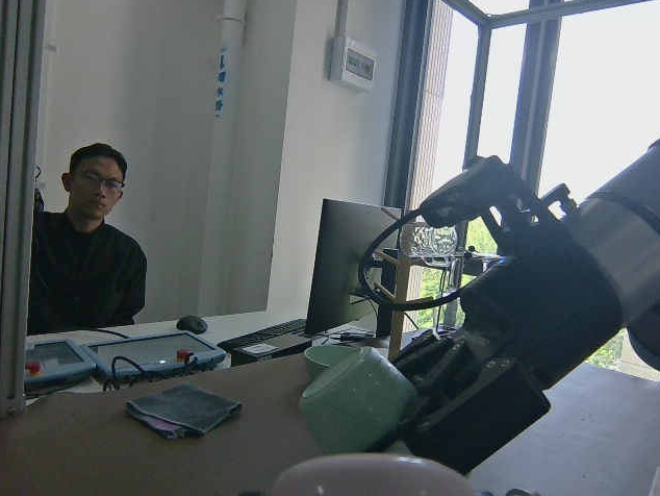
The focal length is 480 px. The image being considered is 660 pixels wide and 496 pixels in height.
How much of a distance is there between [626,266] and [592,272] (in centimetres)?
2.1

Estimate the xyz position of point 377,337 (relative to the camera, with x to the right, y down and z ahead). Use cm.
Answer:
(12.9, 24.3, 131.9)

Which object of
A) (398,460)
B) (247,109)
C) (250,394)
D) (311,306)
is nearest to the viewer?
(398,460)

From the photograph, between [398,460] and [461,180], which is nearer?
[398,460]

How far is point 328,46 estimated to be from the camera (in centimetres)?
275.5

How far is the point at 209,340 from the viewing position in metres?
1.44

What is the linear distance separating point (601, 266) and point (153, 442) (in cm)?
57.2

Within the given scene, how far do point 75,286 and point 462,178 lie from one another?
1685 millimetres

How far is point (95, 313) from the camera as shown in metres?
1.69

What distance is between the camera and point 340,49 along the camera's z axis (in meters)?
2.76

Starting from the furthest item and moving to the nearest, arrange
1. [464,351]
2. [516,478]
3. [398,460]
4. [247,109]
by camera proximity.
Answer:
[247,109] > [516,478] > [464,351] > [398,460]

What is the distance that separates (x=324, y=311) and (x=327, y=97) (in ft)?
6.35

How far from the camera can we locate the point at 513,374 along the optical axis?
0.785 ft

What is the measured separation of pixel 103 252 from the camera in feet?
5.82

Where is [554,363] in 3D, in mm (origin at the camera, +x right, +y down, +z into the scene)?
(125, 64, 269)

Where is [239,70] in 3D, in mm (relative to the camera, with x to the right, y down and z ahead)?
(-513, -1012, 2765)

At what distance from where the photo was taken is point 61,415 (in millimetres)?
667

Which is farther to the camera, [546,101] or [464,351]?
[546,101]

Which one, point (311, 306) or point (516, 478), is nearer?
point (516, 478)

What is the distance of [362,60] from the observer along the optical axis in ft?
9.54

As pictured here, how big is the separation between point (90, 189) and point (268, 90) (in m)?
1.26

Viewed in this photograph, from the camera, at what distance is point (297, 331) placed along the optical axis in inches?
59.97

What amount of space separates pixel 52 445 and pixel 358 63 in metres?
2.70
